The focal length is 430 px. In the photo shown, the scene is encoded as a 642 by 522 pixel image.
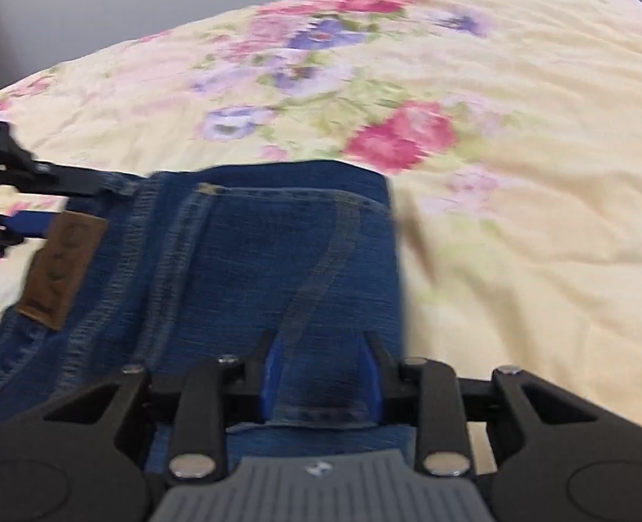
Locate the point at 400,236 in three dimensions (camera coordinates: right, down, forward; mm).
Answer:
(48, -14, 256)

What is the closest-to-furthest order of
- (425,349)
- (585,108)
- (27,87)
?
(425,349), (585,108), (27,87)

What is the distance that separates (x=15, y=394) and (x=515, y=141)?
0.359m

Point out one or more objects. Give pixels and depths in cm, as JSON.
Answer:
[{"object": "folded jeans", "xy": [239, 265], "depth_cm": 21.2}, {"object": "bedspread", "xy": [558, 172], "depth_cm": 26.6}]

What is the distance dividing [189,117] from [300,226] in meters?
0.269

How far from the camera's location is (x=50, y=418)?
6.7cm

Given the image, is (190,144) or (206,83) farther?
(206,83)

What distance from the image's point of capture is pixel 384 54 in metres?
0.433

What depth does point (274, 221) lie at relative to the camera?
22.3 centimetres

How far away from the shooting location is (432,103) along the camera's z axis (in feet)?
1.129

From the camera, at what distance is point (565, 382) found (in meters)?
0.170

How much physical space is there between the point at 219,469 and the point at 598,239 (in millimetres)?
253

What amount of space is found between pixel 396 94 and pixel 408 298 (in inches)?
8.63

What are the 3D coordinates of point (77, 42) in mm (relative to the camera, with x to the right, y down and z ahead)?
(-1248, -1096, 1755)

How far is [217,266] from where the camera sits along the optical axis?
8.38 inches

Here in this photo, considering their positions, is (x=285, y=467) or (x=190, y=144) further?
(x=190, y=144)

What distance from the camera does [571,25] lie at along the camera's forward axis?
432 mm

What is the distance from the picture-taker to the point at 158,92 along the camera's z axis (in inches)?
19.69
